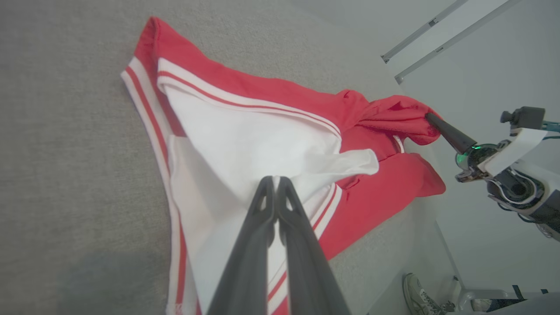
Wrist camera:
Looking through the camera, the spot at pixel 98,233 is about 10.5 cm away.
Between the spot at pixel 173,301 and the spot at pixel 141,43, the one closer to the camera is the spot at pixel 173,301.
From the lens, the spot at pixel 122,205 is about 11.5 cm away.
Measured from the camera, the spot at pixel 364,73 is 42.4 cm away.
